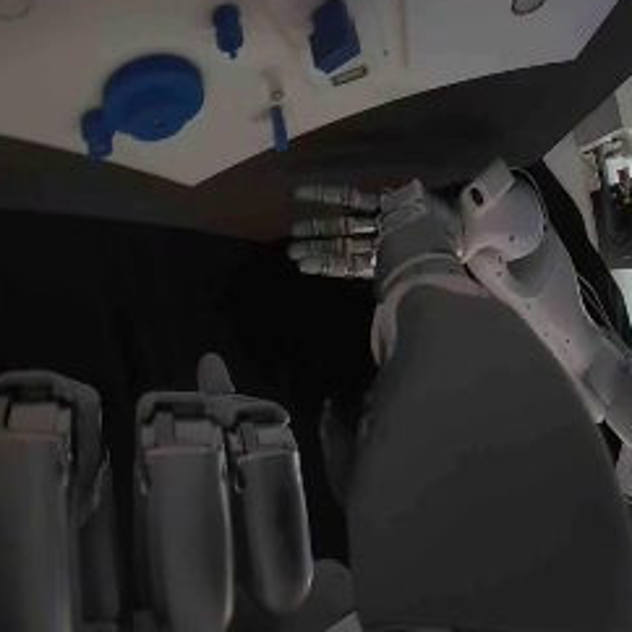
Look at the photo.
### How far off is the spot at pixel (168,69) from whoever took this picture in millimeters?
164 mm

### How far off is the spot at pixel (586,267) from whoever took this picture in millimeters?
1188 mm

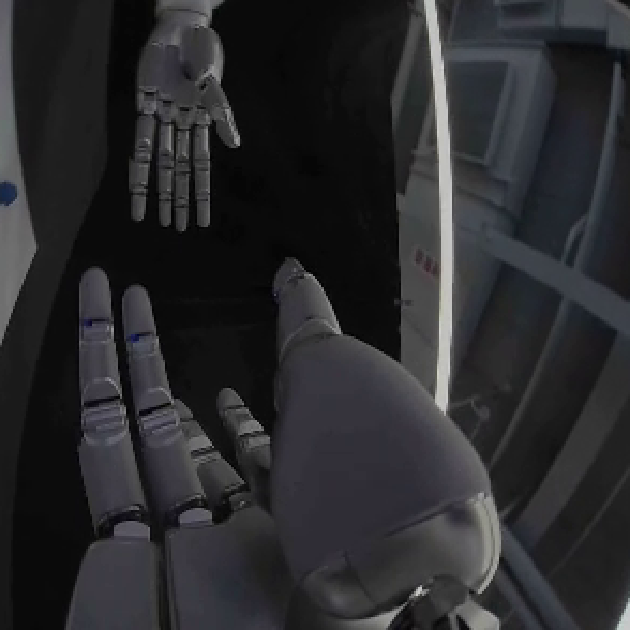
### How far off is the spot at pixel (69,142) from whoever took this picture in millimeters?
349 mm

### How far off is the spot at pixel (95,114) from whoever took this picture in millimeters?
446 mm

